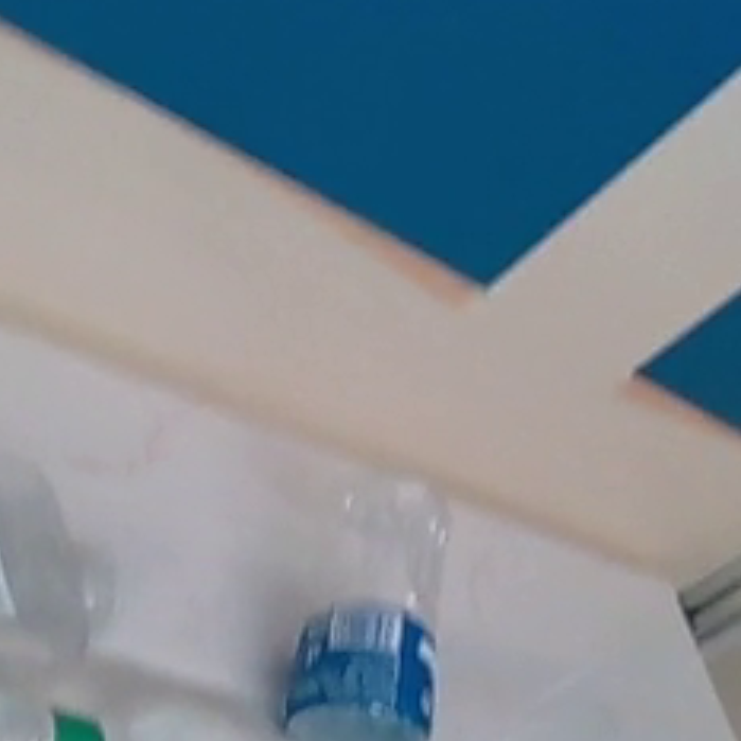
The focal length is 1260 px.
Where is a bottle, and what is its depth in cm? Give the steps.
Pixel: (364, 672)
Edge pixels: (313, 615), (434, 625)
Span in pixels = sqrt((434 - 313)**2 + (625 - 615)**2) = 121 px
Physical span ~ 5.1 cm
Distance from the camera = focal length * physical span / span in pixels = 1260 * 5.1 / 121 = 53.1 cm
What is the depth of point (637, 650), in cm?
79.6
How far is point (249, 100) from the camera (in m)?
0.500
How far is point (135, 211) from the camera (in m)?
0.533
